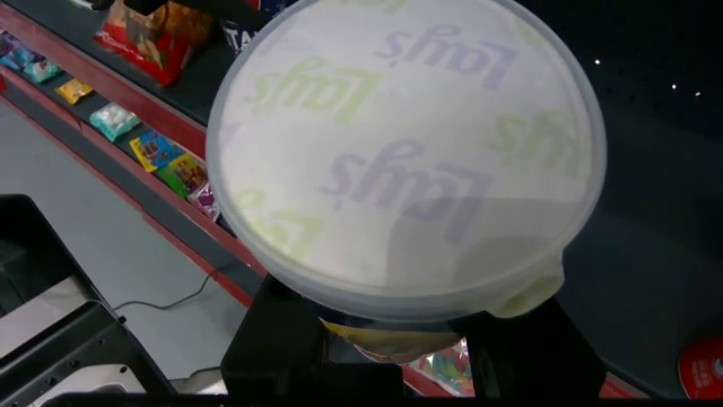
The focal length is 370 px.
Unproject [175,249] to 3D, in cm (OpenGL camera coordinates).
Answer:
(-65.4, -15.7, -131.6)

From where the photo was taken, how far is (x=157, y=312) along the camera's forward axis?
123.0 centimetres

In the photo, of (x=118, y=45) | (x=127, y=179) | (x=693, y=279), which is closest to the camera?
(x=693, y=279)

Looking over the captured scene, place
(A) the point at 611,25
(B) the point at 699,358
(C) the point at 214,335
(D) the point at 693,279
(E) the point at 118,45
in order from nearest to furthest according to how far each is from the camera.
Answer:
(B) the point at 699,358, (D) the point at 693,279, (A) the point at 611,25, (E) the point at 118,45, (C) the point at 214,335

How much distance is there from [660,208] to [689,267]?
0.06 m

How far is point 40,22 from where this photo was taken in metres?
0.57

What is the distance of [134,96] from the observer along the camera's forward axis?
47.5 cm

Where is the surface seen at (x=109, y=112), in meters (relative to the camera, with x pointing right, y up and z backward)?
(-0.671, 0.247, -0.989)

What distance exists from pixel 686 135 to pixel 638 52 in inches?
3.96

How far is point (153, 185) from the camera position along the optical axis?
94.0 cm

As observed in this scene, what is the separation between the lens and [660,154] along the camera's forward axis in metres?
0.38

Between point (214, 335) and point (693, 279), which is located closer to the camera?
point (693, 279)

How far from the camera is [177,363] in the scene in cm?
114.7

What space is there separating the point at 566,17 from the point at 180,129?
0.45 m

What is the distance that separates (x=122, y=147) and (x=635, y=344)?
107.7 centimetres

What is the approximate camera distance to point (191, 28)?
0.47 metres

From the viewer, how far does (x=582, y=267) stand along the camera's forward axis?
12.17 inches

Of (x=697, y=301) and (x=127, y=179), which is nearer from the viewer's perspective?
(x=697, y=301)

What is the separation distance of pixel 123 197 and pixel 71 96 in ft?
1.47

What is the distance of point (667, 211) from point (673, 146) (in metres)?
0.09

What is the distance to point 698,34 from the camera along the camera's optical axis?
0.34 m

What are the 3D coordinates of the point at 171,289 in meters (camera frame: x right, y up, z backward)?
(-0.640, -0.288, -1.257)

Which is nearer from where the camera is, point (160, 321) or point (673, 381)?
point (673, 381)
